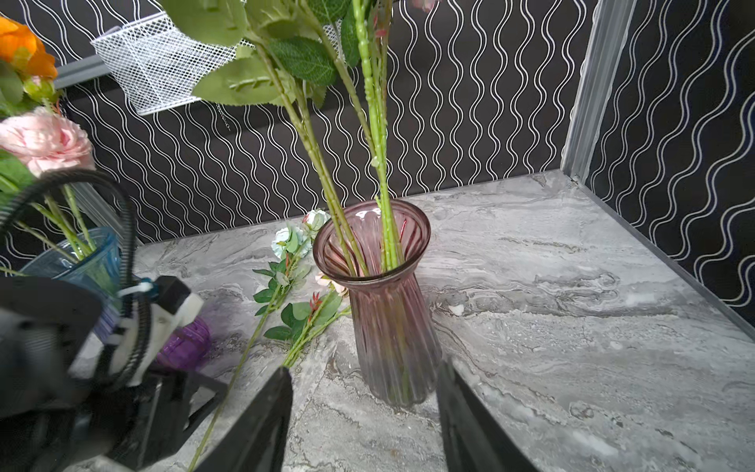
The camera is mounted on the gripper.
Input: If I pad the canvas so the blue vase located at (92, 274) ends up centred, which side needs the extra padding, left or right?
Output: left
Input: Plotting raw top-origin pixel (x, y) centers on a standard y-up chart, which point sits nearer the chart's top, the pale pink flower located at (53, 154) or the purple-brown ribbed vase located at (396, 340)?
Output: the purple-brown ribbed vase
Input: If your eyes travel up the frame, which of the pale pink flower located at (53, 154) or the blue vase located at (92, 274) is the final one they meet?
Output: the pale pink flower
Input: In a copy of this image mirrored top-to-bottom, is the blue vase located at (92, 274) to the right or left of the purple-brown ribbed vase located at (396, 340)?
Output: left
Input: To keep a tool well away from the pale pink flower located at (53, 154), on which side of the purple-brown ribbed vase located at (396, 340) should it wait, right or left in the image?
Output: right
